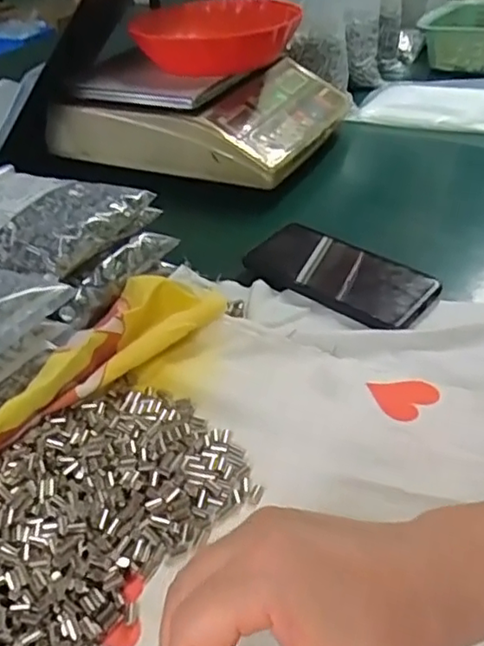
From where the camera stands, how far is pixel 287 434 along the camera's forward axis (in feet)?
1.307

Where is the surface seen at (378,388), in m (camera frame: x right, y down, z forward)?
(0.096, 0.046, 0.433)

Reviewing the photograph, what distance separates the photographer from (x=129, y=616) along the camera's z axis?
1.028 ft

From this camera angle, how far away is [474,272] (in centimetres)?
54.6

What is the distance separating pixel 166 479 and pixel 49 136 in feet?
1.779

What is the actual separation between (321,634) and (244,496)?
0.158 meters

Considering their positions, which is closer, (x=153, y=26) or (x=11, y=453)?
(x=11, y=453)

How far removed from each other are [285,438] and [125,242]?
0.220 meters

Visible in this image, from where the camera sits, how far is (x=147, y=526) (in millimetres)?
344

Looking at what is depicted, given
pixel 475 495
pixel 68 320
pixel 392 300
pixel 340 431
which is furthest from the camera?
pixel 392 300

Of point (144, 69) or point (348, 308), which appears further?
point (144, 69)

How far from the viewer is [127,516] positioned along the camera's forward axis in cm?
34.8

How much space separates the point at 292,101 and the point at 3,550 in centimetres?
61.0

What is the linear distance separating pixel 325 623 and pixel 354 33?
90.8 cm

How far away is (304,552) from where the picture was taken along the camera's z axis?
0.711 feet

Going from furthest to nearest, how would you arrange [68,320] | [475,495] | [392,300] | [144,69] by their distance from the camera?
[144,69]
[392,300]
[68,320]
[475,495]

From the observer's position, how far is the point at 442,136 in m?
0.806

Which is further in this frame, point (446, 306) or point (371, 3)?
point (371, 3)

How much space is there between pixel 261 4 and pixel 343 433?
2.034 feet

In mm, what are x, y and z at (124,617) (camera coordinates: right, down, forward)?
(-60, 150, 312)

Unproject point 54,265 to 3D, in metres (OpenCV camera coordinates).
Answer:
(-0.132, -0.040, 0.426)

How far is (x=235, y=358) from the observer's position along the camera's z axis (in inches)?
17.97

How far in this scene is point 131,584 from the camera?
32.5 cm
